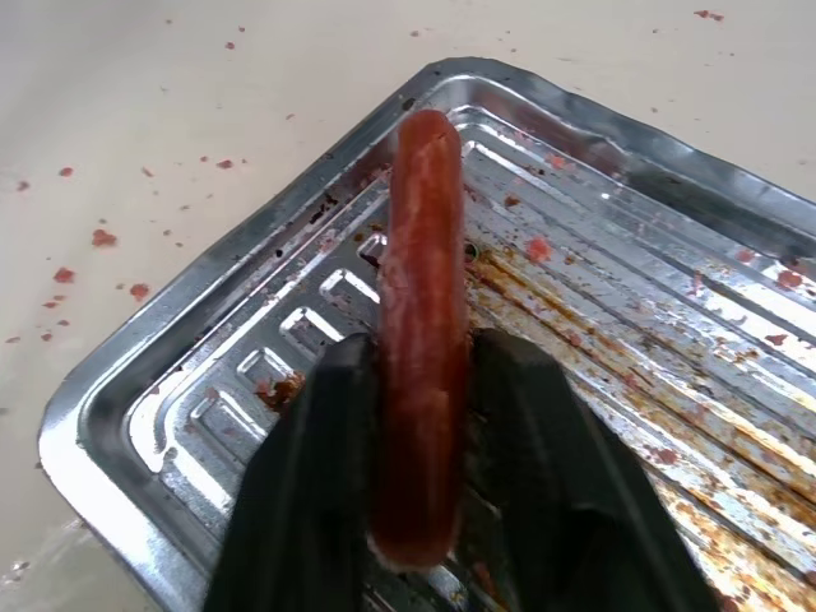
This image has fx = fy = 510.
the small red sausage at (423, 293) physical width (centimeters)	1.7
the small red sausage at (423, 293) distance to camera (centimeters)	9.0
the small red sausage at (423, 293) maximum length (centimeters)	9.1
